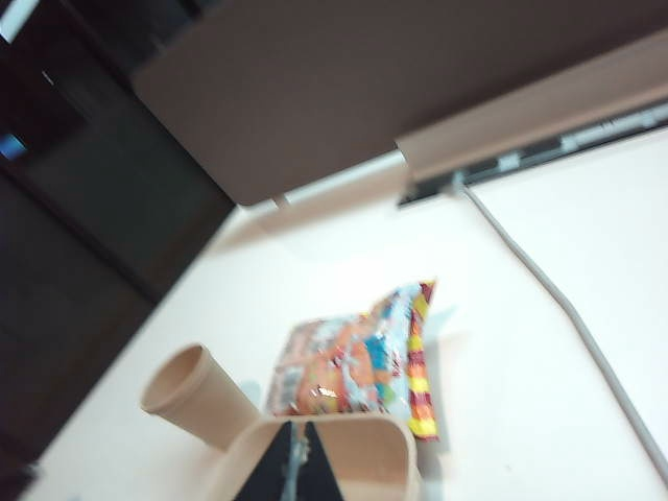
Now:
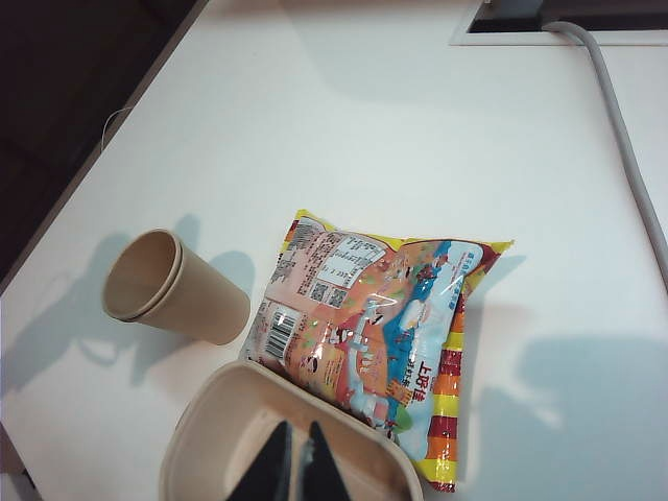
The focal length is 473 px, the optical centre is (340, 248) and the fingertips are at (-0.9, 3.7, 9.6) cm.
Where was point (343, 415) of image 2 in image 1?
[345, 414]
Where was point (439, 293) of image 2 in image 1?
[397, 311]
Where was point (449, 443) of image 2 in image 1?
[426, 408]
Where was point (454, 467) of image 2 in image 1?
[434, 424]
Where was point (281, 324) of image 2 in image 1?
[290, 379]
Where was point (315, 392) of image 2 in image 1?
[322, 414]
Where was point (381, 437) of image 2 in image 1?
[376, 414]
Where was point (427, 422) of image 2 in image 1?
[406, 392]
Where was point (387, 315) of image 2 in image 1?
[366, 336]
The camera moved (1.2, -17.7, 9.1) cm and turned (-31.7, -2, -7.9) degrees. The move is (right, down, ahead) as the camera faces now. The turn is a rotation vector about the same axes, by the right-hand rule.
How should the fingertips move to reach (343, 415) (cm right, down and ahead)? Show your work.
Match in image 1: (345, 414)
Lens distortion: small
Without the rotation = (345, 414) rotated by (31.7, 2, 7.9) degrees = (357, 145)
Shift in y = 145 − 415 = -270 px
Pixels from centre = 145 − 248 = -103 px
Depth = (focal length × move down − pixels from centre × move ahead) / shift = (473 × (-17.7) − (-103) × 9.1) / (-270) = (-8372.1 − (-937.3)) / (-270) = -7434.8 / (-270) = 27.5 cm
Right of the camera = (x − centre x) × depth / focal length = (343 − 340) × 27.5 / 473 = 0.2 cm
Down from the camera = (y − centre y) × depth / focal length = (415 − 248) × 27.5 / 473 = 9.7 cm
From the fingertips = (right, down, depth) − fingertips = (0.2, 9.7, 27.5) − (-0.9, 3.7, 9.6) = (1.1, 6.0, 17.9) cm
If I closed now, would that point be between the fingertips? no
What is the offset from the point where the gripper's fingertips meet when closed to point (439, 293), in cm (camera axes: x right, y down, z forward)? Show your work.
Match in image 1: (397, 311)
Lens distortion: small
Without the rotation = (397, 311) rotated by (31.7, 2, 7.9) degrees = (429, 47)
Shift in y = 47 − 293 = -246 px
Pixels from centre = 47 − 248 = -201 px
Depth = (focal length × move down − pixels from centre × move ahead) / shift = (473 × (-17.7) − (-201) × 9.1) / (-246) = (-8372.1 − (-1829.1)) / (-246) = -6543 / (-246) = 26.6 cm
Right of the camera = (x − centre x) × depth / focal length = (439 − 340) × 26.6 / 473 = 5.6 cm
Down from the camera = (y − centre y) × depth / focal length = (293 − 248) × 26.6 / 473 = 2.5 cm
From the fingertips = (right, down, depth) − fingertips = (5.6, 2.5, 26.6) − (-0.9, 3.7, 9.6) = (6.5, -1.2, 17.0) cm
If I closed now, would that point be between the fingertips? no
